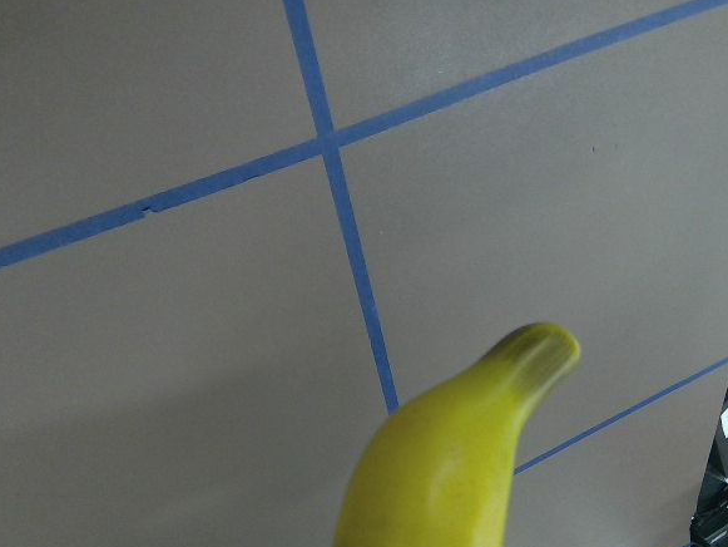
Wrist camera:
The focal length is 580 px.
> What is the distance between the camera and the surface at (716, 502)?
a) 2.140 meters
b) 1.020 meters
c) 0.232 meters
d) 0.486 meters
b)
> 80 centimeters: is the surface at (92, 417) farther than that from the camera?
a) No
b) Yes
a)
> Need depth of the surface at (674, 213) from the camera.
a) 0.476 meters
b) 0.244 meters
a)
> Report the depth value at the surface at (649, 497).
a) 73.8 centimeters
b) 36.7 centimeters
a)
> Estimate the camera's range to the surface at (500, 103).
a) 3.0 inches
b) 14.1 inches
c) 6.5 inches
b)
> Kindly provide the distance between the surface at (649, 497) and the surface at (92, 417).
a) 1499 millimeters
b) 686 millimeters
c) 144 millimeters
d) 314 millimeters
b)
